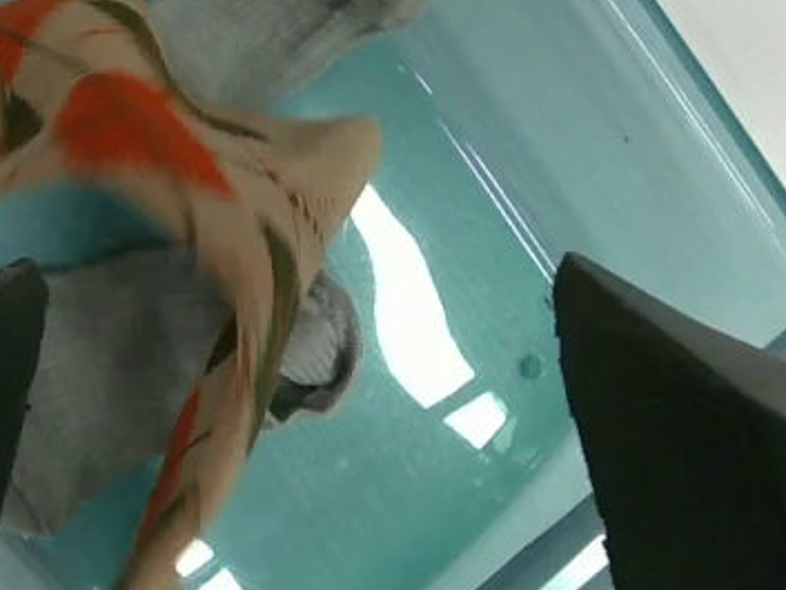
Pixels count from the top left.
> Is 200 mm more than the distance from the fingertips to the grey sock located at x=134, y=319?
yes
